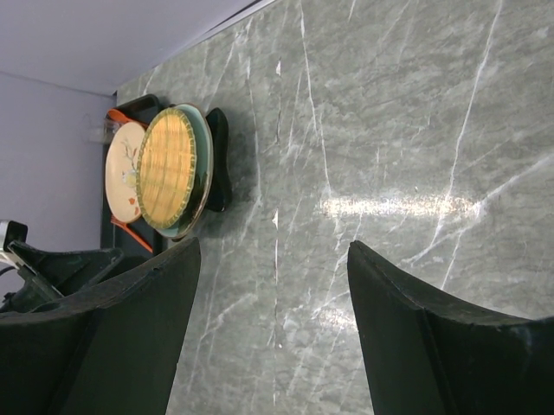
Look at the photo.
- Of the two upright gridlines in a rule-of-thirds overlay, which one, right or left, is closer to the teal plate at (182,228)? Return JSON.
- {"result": "left"}
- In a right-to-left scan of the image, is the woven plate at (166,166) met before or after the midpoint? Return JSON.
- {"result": "after"}
